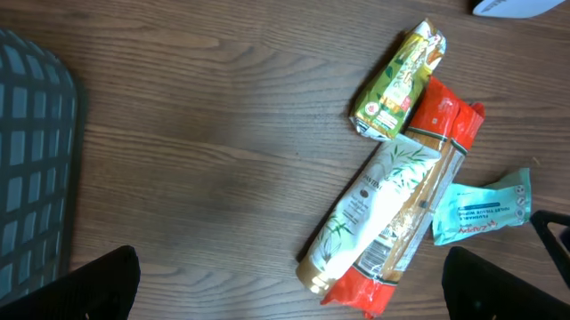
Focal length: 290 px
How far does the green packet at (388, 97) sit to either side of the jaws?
113mm right

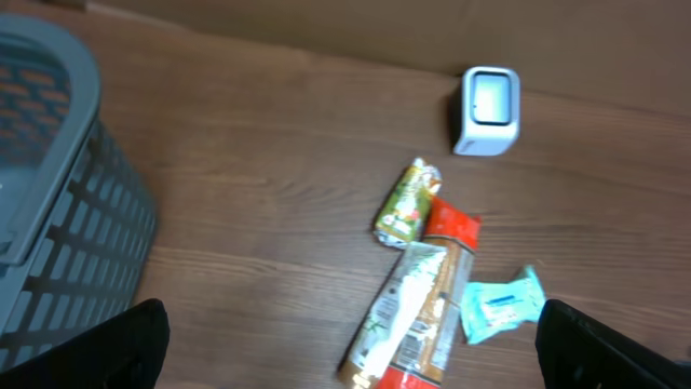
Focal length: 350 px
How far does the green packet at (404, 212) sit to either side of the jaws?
81mm right

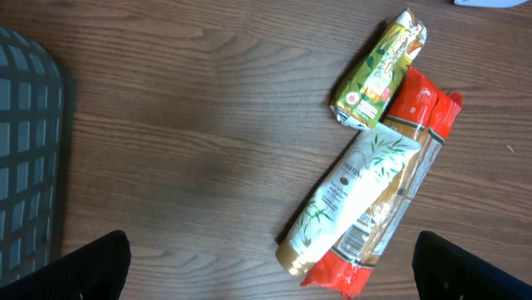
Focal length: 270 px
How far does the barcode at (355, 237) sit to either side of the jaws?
108mm right

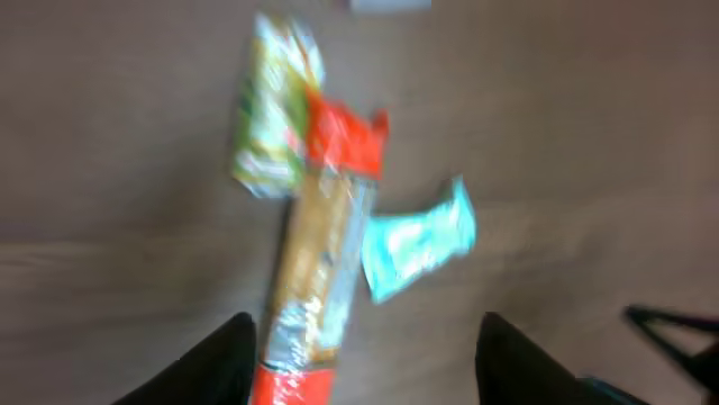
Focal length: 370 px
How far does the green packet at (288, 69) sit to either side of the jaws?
57mm left

